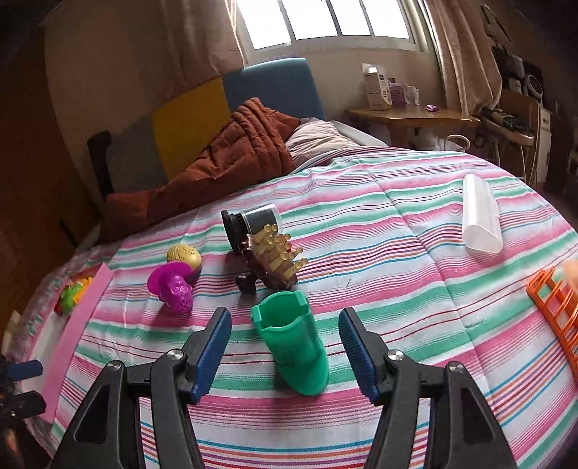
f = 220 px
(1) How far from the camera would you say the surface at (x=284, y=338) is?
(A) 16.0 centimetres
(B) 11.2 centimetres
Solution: (B) 11.2 centimetres
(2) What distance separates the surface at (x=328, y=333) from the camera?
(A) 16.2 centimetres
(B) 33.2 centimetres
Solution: (A) 16.2 centimetres
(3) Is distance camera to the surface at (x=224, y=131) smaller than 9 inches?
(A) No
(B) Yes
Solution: (A) No
